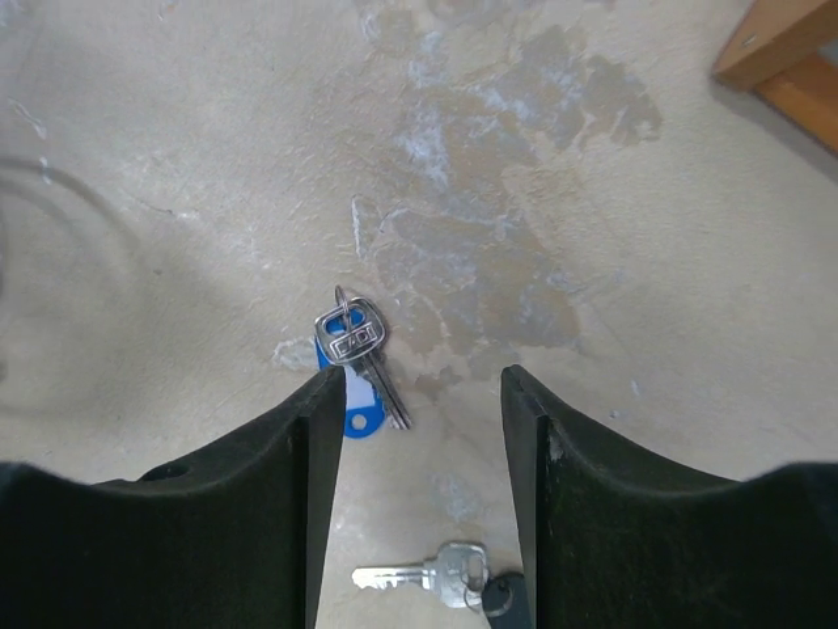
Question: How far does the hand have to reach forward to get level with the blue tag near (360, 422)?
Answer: 11 mm.

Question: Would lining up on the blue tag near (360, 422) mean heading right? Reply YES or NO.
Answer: NO.

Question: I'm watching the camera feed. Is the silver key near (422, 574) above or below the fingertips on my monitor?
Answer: Below.

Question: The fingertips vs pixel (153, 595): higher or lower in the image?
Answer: Higher.

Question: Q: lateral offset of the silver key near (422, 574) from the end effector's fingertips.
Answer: Left by 1 mm.

